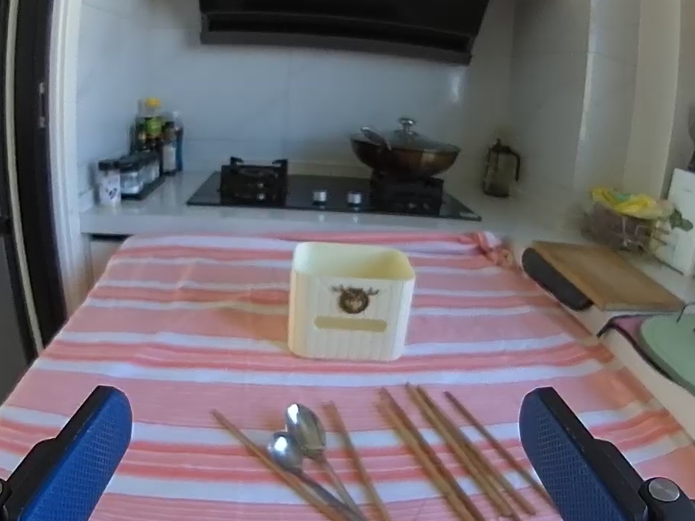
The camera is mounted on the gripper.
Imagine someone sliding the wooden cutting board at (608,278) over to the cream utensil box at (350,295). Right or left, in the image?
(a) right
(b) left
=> (b) left
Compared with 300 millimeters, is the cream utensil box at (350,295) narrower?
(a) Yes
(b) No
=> (a) Yes
